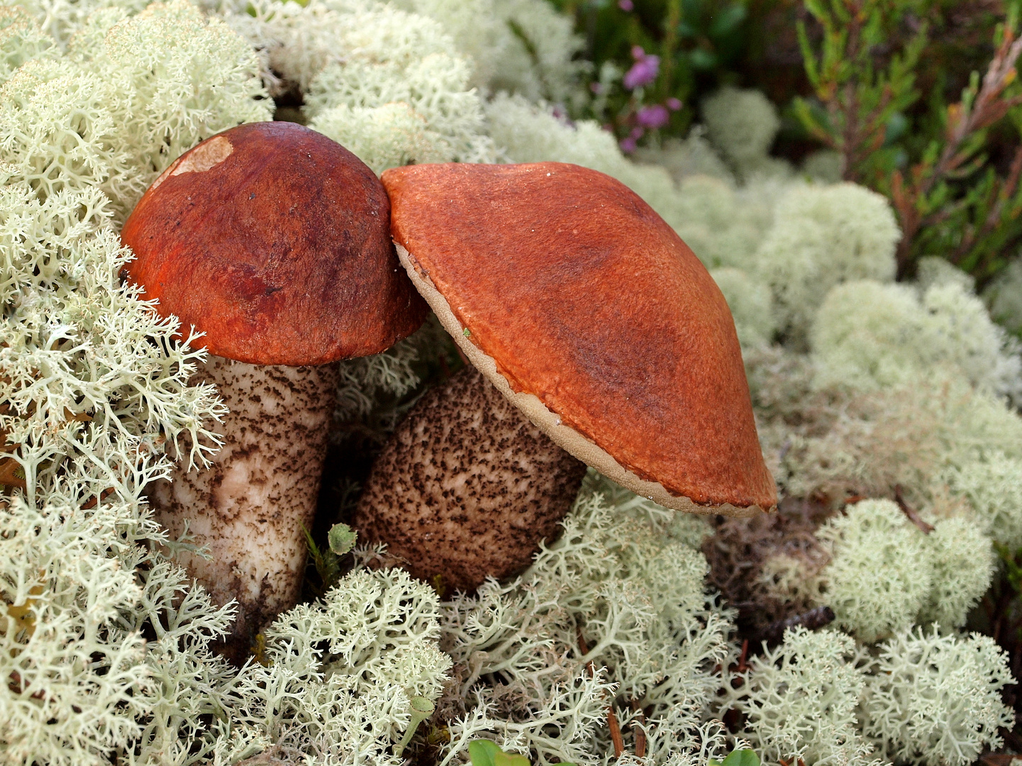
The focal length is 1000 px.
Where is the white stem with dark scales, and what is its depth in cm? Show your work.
Pixel: (254, 489)
Endpoints: (225, 652), (278, 366)
Span in pixels = √((278 − 225)² + (652 − 366)²) = 291 px
Real span ≈ 8.1 cm
Distance from the camera = focal length × real span ÷ span in pixels = 1000 × 8.1 ÷ 291 = 27.8 cm
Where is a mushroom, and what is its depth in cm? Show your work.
Pixel: (281, 331)
Endpoints: (236, 659), (281, 123)
Span in pixels = √((281 − 236)² + (659 − 123)²) = 538 px
Real span ≈ 13.7 cm
Distance from the camera = focal length × real span ÷ span in pixels = 1000 × 13.7 ÷ 538 = 25.5 cm
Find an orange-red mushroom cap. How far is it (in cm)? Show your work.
Pixel: (588, 322)
Endpoints: (410, 166), (774, 503)
Span in pixels = √((774 − 410)² + (503 − 166)²) = 496 px
Real span ≈ 12.2 cm
Distance from the camera = focal length × real span ÷ span in pixels = 1000 × 12.2 ÷ 496 = 24.6 cm
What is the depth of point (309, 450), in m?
0.289
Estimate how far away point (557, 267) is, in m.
0.245
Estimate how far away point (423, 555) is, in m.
0.293
